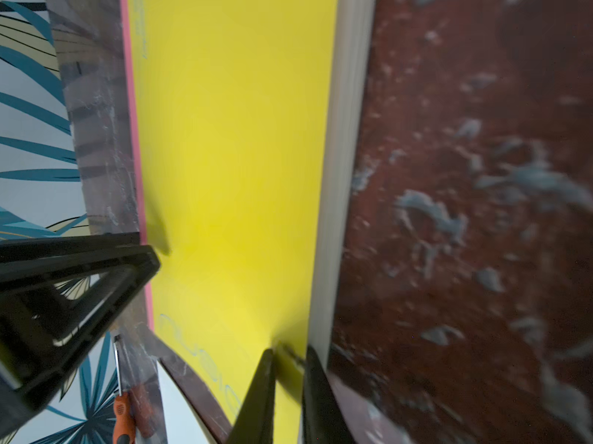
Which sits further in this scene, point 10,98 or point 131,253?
point 10,98

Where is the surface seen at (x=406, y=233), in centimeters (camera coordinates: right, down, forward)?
(3.0, 0.3, 6.9)

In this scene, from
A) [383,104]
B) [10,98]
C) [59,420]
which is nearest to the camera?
[383,104]

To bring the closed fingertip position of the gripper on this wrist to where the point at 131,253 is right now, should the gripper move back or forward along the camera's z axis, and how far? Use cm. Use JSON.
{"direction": "forward", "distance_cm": 4.0}

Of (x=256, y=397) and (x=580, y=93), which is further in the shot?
(x=256, y=397)

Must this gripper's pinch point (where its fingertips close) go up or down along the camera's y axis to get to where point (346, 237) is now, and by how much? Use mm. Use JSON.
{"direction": "up", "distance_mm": 45}

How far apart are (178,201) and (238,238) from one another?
0.05 meters

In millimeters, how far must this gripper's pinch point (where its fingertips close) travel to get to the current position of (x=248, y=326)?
35

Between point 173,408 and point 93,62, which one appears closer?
point 93,62

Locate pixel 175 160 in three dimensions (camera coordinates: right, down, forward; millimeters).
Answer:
(-66, -31, 132)

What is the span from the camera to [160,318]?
213 millimetres

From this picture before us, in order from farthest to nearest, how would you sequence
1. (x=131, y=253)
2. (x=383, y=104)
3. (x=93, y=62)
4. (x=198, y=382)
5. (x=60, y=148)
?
(x=60, y=148)
(x=93, y=62)
(x=198, y=382)
(x=131, y=253)
(x=383, y=104)

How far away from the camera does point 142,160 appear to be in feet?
0.55

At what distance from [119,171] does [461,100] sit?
0.26 metres

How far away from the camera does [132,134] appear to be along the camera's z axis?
0.576 ft

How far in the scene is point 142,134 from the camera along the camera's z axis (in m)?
0.16

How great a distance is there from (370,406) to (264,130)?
0.319 feet

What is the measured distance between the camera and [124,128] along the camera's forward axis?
0.19 meters

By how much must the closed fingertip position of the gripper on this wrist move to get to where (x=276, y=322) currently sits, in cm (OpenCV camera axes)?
(-0.6, -0.9, 1.4)

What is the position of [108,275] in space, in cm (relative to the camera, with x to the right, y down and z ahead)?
(-10.8, 2.9, 14.0)

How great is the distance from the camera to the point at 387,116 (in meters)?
0.07

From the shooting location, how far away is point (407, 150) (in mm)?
65

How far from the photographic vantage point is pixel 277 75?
79 millimetres

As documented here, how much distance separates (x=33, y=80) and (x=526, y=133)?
0.55 meters

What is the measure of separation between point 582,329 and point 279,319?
0.09 meters

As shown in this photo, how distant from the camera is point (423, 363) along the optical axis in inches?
2.88

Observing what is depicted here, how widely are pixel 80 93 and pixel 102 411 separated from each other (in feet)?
1.87
